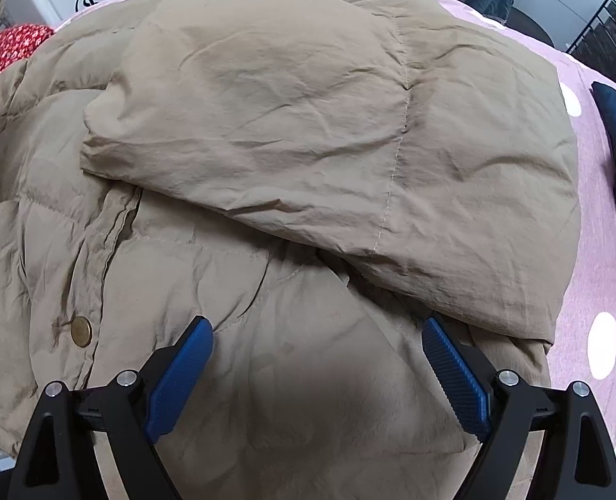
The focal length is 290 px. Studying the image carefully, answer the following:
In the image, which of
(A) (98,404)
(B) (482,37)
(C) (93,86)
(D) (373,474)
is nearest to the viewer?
(A) (98,404)

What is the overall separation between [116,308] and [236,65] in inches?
5.08

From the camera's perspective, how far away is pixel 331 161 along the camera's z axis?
0.118 meters

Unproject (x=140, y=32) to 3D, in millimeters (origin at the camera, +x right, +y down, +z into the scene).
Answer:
(-91, -114, 102)

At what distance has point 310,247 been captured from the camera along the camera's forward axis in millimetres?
141

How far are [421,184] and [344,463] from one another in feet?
0.408

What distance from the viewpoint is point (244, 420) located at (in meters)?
0.113

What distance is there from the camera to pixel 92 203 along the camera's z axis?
0.130 metres

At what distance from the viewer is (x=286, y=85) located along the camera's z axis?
0.370ft

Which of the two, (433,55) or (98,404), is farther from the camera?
(433,55)

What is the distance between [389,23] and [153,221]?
182mm

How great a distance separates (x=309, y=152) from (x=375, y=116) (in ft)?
0.117

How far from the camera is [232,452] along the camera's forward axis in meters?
0.107

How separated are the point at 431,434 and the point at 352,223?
0.340 ft

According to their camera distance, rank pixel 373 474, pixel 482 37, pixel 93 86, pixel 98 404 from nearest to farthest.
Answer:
pixel 98 404
pixel 373 474
pixel 482 37
pixel 93 86

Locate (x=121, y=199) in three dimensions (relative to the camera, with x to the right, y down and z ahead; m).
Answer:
(-0.102, -0.026, 0.133)

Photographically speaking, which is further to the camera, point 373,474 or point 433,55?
point 433,55

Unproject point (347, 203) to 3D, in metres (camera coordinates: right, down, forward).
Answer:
(0.017, -0.020, 0.122)

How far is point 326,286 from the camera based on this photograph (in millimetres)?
133

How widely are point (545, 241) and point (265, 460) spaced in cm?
16.0

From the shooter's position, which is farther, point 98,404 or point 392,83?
point 392,83

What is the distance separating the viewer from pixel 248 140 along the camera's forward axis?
0.117m

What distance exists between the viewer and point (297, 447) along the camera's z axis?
0.105 m
